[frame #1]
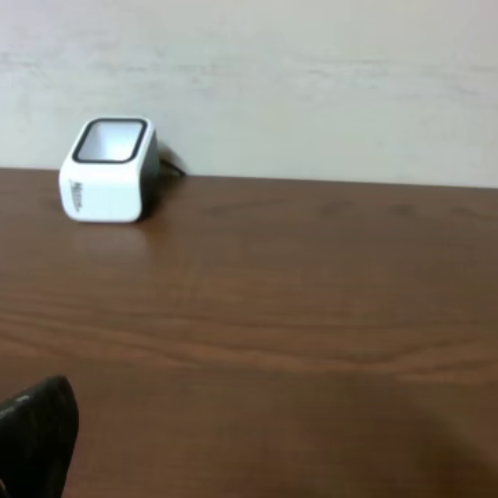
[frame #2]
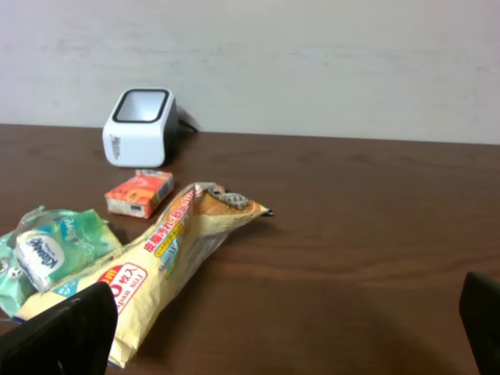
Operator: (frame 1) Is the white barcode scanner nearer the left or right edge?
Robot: Left
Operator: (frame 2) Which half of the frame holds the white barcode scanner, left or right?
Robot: Left
